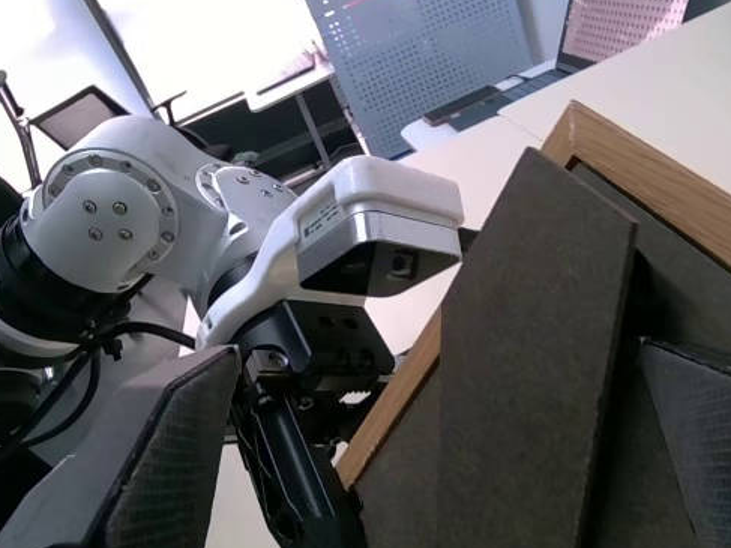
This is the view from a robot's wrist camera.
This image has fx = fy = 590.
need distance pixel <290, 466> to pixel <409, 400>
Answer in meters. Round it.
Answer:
About 0.04 m
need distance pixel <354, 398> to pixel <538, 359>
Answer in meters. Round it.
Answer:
About 0.12 m
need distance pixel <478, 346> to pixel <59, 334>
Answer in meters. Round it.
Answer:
About 0.22 m
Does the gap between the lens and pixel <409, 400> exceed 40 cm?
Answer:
No
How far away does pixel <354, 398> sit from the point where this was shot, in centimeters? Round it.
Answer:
About 22 cm
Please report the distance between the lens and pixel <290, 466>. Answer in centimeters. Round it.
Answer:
About 17 cm
